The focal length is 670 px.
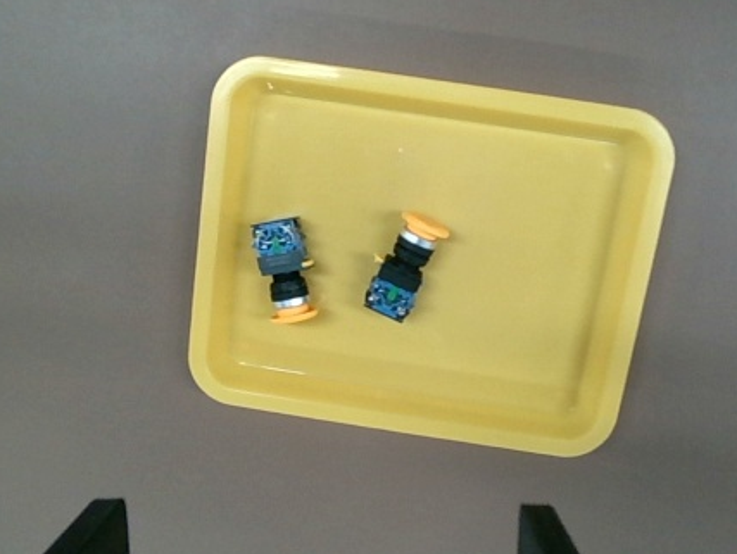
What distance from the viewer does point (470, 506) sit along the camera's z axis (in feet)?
1.824

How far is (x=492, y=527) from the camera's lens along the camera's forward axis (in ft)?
1.831

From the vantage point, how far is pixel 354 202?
51.5cm

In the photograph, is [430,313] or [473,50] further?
[430,313]

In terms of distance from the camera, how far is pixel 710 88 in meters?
0.480

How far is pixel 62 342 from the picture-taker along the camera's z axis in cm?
55.6

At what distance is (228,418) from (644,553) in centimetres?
36.5

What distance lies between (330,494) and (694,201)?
373mm

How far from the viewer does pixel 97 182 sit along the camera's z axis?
20.79 inches

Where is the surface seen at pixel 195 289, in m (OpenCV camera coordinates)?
(-0.131, 0.009, 0.509)

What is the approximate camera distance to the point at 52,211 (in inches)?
21.08

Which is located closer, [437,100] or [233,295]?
[437,100]

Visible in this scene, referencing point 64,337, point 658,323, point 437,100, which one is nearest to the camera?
point 437,100

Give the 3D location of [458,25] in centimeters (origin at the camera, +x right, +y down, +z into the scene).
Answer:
(6.5, -18.4, 48.5)

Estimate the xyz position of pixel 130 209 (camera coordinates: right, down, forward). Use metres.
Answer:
(-0.189, -0.053, 0.531)

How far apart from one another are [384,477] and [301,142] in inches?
11.07

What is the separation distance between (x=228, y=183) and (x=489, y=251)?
20.4cm

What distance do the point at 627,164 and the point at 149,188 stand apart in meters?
0.365

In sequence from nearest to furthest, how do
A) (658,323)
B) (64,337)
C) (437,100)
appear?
1. (437,100)
2. (658,323)
3. (64,337)

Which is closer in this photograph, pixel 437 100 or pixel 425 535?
pixel 437 100

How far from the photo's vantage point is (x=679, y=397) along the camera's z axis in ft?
1.721

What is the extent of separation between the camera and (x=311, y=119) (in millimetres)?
505

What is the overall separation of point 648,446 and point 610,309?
12.4 centimetres
